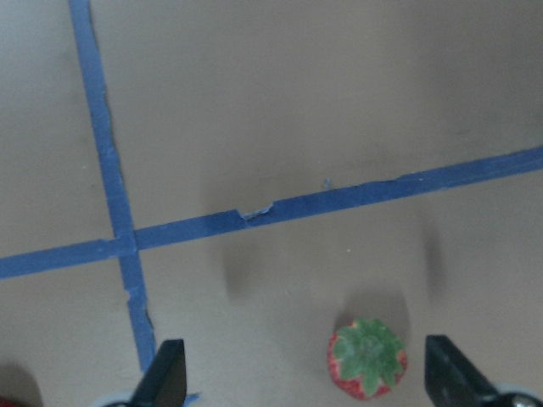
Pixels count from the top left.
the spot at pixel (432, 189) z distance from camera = 178 mm
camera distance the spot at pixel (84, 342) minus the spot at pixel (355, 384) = 30 mm
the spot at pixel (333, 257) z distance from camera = 180 mm
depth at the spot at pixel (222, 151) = 181 mm
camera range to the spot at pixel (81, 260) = 184 mm
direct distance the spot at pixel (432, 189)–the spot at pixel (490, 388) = 90 mm
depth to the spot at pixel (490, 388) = 111 mm
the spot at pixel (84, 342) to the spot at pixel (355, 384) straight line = 125 mm
